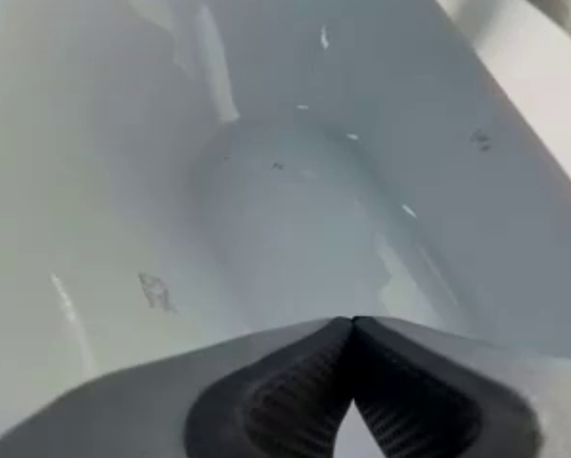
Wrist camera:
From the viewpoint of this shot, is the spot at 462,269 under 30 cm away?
nope
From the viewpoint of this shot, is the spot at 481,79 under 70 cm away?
yep
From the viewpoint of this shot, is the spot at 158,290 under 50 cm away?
yep
